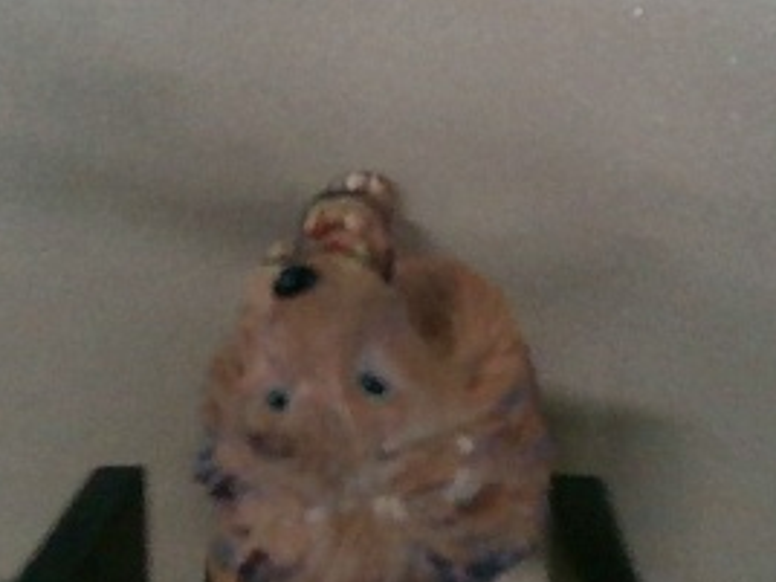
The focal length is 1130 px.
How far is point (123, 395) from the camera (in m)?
0.167
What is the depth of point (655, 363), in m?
0.156
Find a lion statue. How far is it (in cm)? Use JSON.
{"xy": [357, 470], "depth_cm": 8.8}
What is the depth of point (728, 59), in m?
0.144
